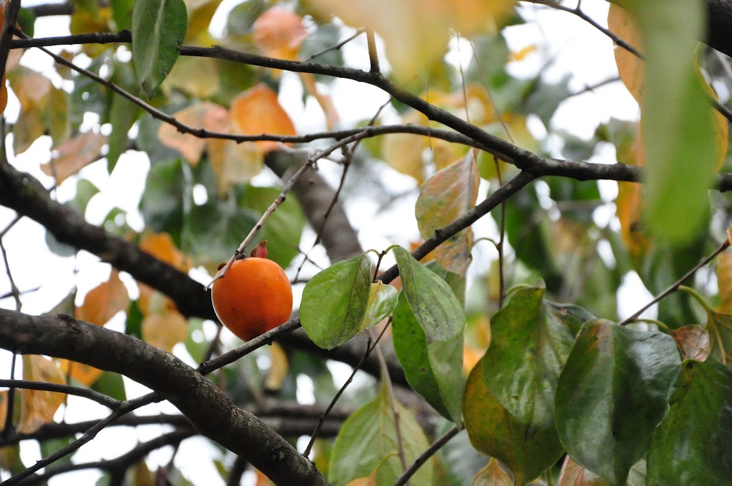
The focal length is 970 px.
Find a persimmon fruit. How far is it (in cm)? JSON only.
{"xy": [252, 296], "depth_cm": 61.5}
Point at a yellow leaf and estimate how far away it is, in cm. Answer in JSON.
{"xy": [448, 208], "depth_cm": 69.9}
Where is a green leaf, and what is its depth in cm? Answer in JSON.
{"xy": [526, 355], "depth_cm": 63.1}
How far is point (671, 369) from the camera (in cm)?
58.9
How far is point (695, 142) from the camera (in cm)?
36.0
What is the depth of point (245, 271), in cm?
62.0
